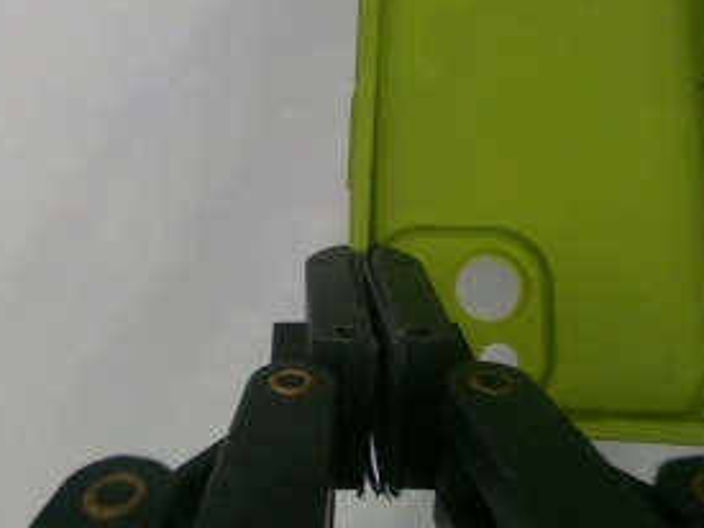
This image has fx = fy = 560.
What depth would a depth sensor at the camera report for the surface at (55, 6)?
Approximately 23.4 centimetres
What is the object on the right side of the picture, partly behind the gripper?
a green phone case
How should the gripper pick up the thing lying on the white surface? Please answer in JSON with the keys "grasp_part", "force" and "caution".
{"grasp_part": "the raised side edge", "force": "gentle", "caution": "avoid bending or twisting the thin wall"}
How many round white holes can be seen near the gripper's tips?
two
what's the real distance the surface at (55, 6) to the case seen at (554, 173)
Approximately 23.2 centimetres
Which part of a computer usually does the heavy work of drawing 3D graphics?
the graphics card (GPU)
